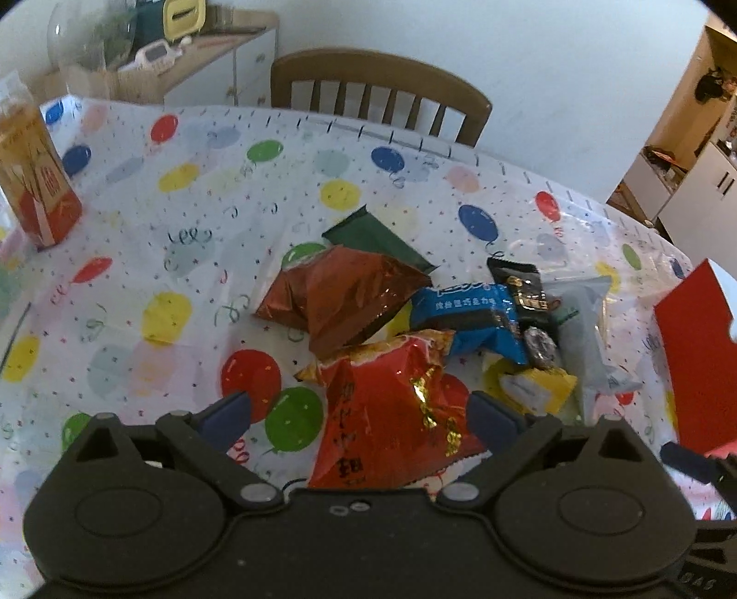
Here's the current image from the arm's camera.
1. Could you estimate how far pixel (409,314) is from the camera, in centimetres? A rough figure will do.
around 26 centimetres
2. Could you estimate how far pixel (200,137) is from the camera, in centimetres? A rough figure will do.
around 35 centimetres
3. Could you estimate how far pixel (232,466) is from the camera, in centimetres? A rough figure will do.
around 7 centimetres
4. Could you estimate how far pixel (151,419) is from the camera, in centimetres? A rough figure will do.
around 18 centimetres
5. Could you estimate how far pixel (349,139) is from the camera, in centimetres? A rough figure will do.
around 37 centimetres
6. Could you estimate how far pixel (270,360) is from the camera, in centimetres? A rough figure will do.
around 22 centimetres
